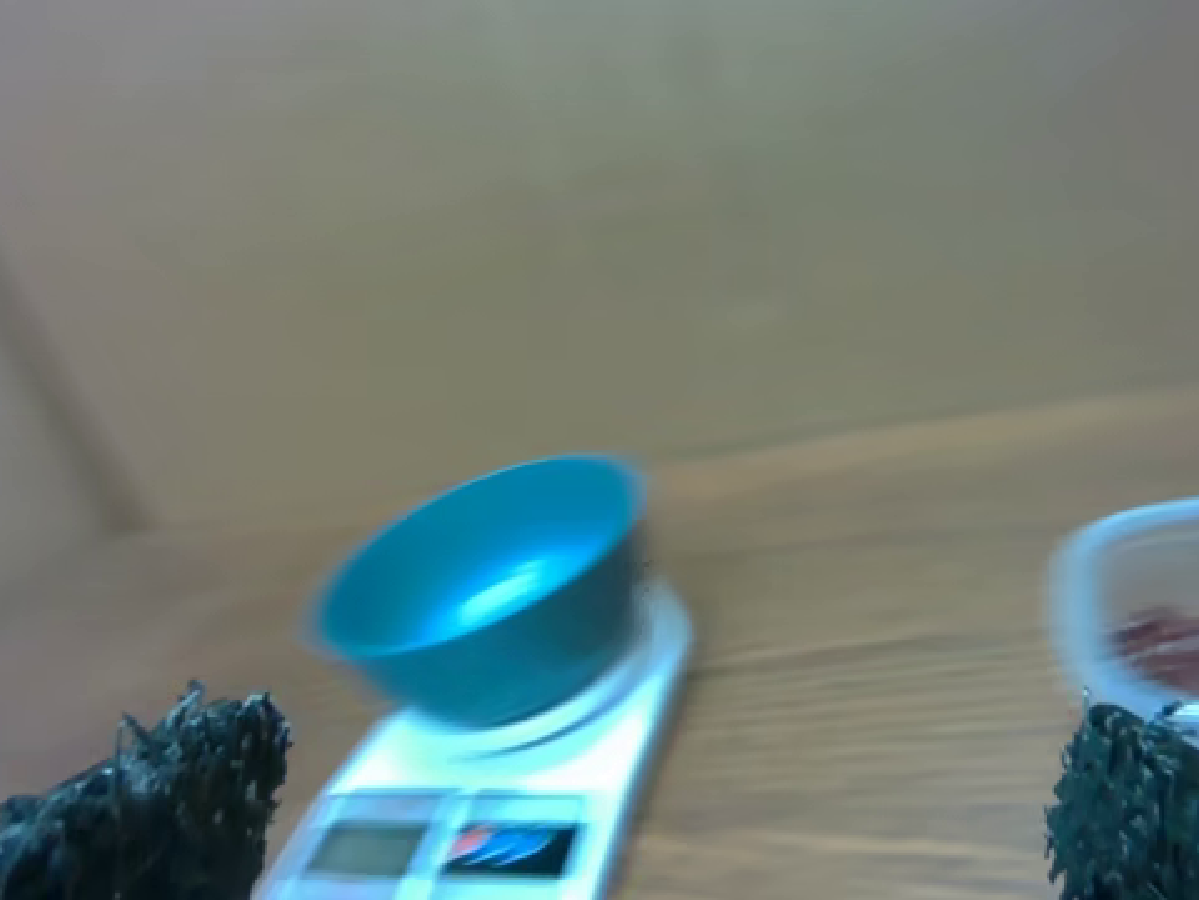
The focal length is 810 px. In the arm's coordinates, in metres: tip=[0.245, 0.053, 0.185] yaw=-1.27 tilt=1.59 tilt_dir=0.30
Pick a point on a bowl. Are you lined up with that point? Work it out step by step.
Bowl: at (505, 626)
Going straight down, the gripper lands: below the image
Offset right in the image ≈ -0.105 m
Offset up in the image ≈ 0.198 m
Image right, in the arm's axes = (cos(yaw), sin(yaw)) = (cos(-1.27), sin(-1.27)) = (0.296, -0.955)
Image up, in the arm's axes = (-sin(yaw), cos(yaw)) = (0.955, 0.296)
Move = offset right × image right + offset up × image up = -0.105 × (0.296, -0.955) + 0.198 × (0.955, 0.296) = (0.158, 0.159) m
Target = tip + move = (0.245, 0.053) + (0.158, 0.159) = (0.403, 0.212) m
Distance to move = √(0.158² + 0.159²) = 0.224 m
Lined up (within 0.02 m)? 0.224 ≥ 0.02, so no
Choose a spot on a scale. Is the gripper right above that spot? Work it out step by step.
Scale: at (463, 813)
Going straight down, the gripper lands: below the image
Offset right in the image ≈ -0.151 m
Offset up in the image ≈ 0.184 m
Image right, in the arm's axes = (cos(yaw), sin(yaw)) = (cos(-1.27), sin(-1.27)) = (0.296, -0.955)
Image up, in the arm's axes = (-sin(yaw), cos(yaw)) = (0.955, 0.296)
Move = offset right × image right + offset up × image up = -0.151 × (0.296, -0.955) + 0.184 × (0.955, 0.296) = (0.131, 0.199) m
Target = tip + move = (0.245, 0.053) + (0.131, 0.199) = (0.376, 0.252) m
Distance to move = √(0.131² + 0.199²) = 0.238 m
Lined up (within 0.02 m)? 0.238 ≥ 0.02, so no
